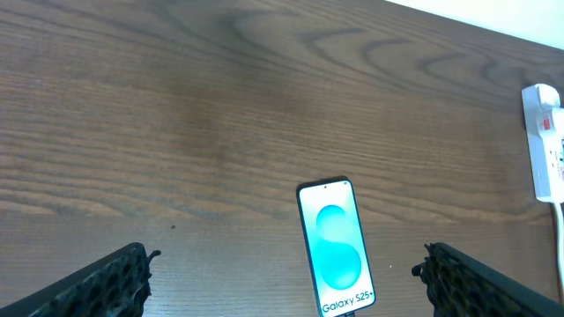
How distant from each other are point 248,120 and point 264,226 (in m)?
0.130

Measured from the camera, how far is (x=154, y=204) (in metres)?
0.305

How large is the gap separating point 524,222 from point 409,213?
0.746ft

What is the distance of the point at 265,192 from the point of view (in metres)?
0.343

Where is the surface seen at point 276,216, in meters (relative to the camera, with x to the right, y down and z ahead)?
(-0.010, 0.068, 0.342)

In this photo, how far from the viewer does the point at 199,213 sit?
0.317 metres

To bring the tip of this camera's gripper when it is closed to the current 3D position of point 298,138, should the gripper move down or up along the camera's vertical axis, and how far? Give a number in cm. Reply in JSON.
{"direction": "up", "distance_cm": 6.0}

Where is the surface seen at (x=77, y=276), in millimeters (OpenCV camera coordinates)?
(-51, 29, 70)

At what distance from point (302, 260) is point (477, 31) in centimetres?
51.0

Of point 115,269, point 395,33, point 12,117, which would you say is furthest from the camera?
point 395,33

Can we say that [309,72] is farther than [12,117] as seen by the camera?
Yes

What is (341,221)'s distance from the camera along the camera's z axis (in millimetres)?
355

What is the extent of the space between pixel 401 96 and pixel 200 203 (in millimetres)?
327

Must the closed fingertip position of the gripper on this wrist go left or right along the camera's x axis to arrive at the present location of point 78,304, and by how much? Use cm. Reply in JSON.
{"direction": "left", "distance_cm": 4.8}

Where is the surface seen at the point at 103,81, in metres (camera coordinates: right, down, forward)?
(-0.199, -0.085, 0.312)

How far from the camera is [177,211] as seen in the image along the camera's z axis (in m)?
0.311

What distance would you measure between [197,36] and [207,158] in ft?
0.505

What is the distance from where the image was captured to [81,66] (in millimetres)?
308

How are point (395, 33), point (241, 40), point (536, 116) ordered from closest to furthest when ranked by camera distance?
point (241, 40) < point (395, 33) < point (536, 116)

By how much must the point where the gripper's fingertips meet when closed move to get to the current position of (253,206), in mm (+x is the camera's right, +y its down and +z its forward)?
(-35, 22, 241)

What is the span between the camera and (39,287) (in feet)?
0.865

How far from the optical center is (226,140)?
1.118ft

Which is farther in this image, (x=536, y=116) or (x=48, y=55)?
(x=536, y=116)

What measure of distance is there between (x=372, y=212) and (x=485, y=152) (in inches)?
9.47

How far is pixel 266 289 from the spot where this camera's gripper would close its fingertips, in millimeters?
256

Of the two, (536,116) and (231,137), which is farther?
(536,116)

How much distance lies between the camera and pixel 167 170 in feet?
1.034
